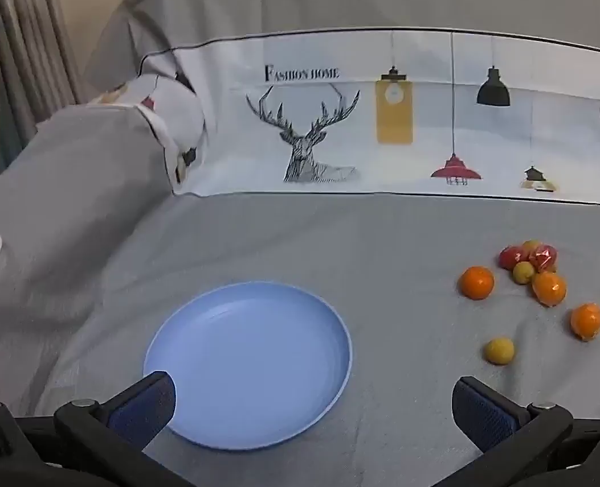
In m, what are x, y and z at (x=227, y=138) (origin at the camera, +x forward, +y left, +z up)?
(0.734, 0.129, 0.187)

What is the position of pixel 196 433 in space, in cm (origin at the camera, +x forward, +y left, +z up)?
(33.5, 9.1, -16.2)

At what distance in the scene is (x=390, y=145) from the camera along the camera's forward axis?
0.691 m

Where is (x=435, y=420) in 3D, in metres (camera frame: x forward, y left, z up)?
(0.327, -0.114, -0.149)

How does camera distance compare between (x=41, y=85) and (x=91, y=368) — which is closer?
(x=91, y=368)

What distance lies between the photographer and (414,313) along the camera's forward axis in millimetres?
430

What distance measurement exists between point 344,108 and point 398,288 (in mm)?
360

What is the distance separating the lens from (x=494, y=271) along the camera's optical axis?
1.527ft

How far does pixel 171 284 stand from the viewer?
505 millimetres

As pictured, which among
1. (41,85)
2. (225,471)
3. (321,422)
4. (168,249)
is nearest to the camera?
(225,471)

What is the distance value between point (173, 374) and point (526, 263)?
400 millimetres

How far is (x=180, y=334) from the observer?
426mm

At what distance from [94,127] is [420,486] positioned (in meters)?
0.583

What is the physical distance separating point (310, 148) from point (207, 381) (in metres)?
0.454

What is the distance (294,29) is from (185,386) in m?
0.576

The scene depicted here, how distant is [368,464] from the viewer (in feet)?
0.996

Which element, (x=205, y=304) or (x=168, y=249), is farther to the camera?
(x=168, y=249)

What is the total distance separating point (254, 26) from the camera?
2.185 ft

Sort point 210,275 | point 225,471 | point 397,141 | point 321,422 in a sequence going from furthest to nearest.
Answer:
point 397,141 > point 210,275 > point 321,422 > point 225,471

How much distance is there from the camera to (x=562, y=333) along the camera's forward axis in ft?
1.231

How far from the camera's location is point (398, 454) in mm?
307

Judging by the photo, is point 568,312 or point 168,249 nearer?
point 568,312

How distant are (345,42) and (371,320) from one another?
0.465m
